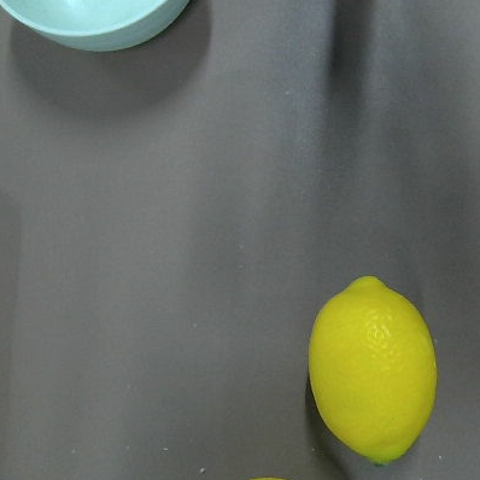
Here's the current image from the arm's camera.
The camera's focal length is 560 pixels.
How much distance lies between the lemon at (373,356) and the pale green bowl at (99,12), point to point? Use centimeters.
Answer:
28.1
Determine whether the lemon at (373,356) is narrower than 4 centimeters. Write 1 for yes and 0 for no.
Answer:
0
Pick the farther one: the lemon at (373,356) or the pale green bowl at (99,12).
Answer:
pale green bowl
